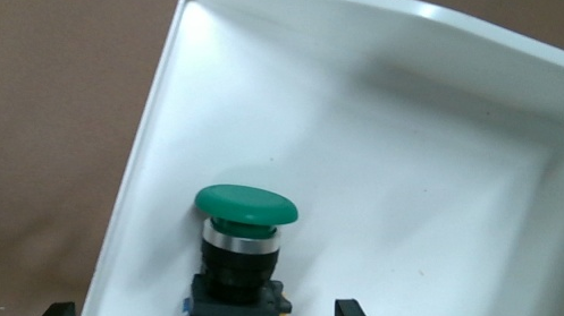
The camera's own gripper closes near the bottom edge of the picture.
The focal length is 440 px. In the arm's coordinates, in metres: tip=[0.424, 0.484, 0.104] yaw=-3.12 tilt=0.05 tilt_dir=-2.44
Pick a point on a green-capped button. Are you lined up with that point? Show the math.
Green-capped button: pixel (234, 300)
Spot straight below the gripper: (205, 308)
Error right in the image ~ 0.010 m
Error up in the image ~ 0.004 m
Image right, in the arm's axes = (cos(yaw), sin(yaw)) = (cos(-3.12), sin(-3.12)) = (-1.000, -0.022)
Image up, in the arm's axes = (-sin(yaw), cos(yaw)) = (0.022, -1.000)
Move = error right * image right + error up * image up = 0.010 * (-1.000, -0.022) + 0.004 * (0.022, -1.000) = (-0.010, -0.004) m
New position = tip + move = (0.424, 0.484) + (-0.010, -0.004) = (0.414, 0.480) m
Length of the move = sqrt((-0.010)**2 + (-0.004)**2) = 0.011 m
Lined up (within 0.02 m)? 0.011 < 0.02, so yes
